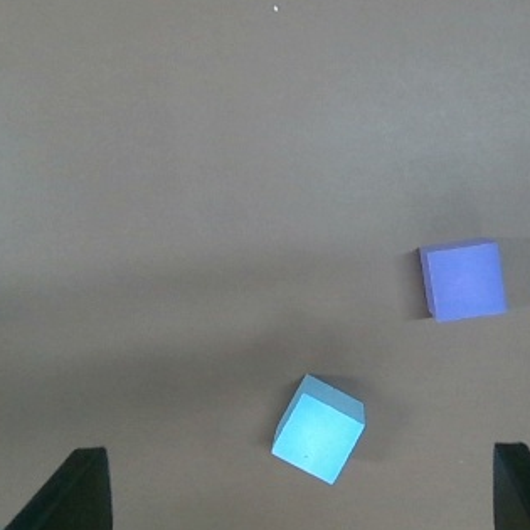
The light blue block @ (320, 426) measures sixty-three millimetres across.
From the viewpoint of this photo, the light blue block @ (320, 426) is five hundred fifty millimetres away.
